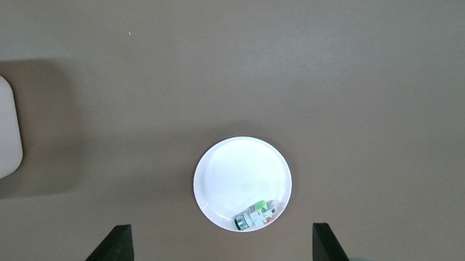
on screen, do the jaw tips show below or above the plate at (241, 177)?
below

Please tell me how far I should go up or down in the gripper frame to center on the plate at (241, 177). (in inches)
down: 4.0 in

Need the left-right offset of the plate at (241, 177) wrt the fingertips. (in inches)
right: 0.5 in

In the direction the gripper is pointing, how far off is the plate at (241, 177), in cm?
approximately 41.3 cm

